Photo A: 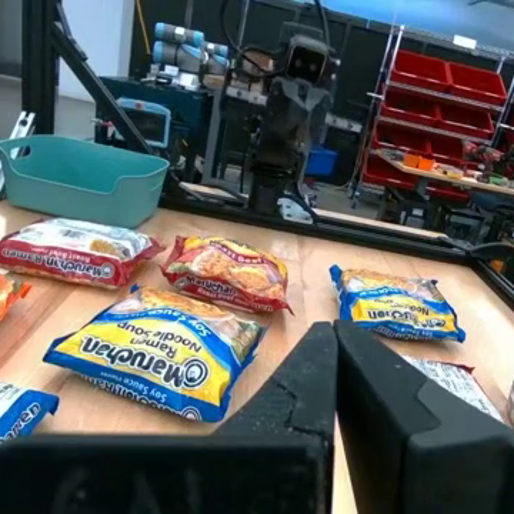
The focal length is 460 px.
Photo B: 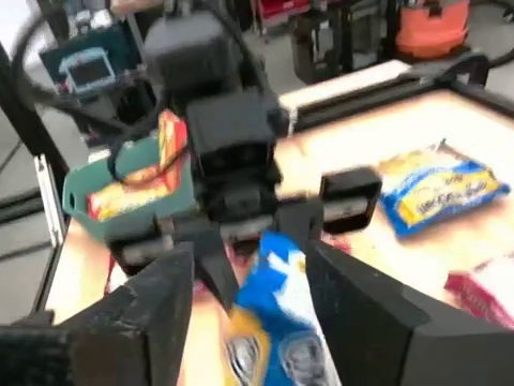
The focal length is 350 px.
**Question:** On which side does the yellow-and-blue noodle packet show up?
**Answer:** right

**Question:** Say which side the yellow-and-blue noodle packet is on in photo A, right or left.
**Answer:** left

